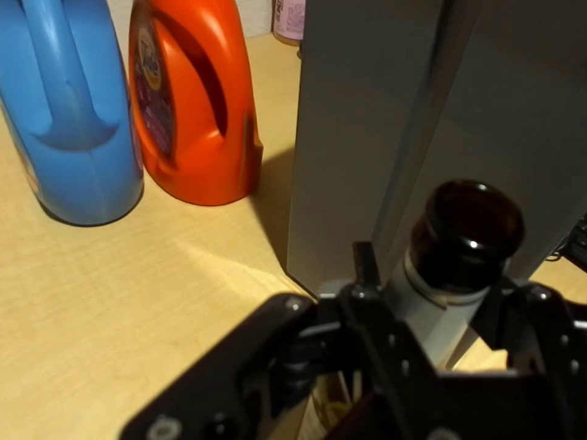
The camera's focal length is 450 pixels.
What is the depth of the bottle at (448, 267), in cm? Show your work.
Physical span: about 2.5 cm
Edges: (409, 245), (488, 290)
Span in pixels = sqrt((488 - 409)^2 + (290 - 245)^2) = 91 px
Depth = focal length * physical span / span in pixels = 450 * 2.5 / 91 = 12.4 cm
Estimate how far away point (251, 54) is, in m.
0.816
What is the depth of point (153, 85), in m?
0.491
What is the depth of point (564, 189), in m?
0.234
